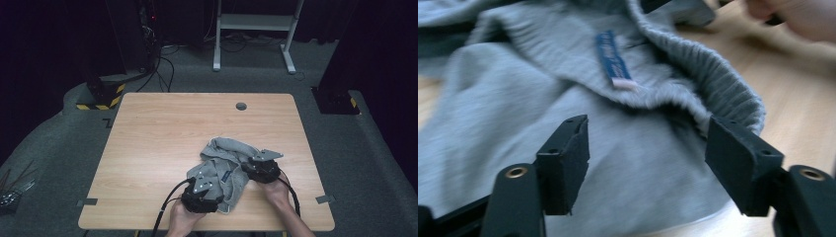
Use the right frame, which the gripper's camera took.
Given the ribbed waistband located at (714,84) and the spot at (688,189), the farther one from the lens is the ribbed waistband located at (714,84).
The 3D distance between the ribbed waistband located at (714,84) and the blue label located at (610,54) comes to 3 inches.
In camera coordinates, the blue label located at (610,54) has a depth of 7 inches.
Looking at the spot at (814,150) and the spot at (678,24), what sits nearer the lens is the spot at (814,150).
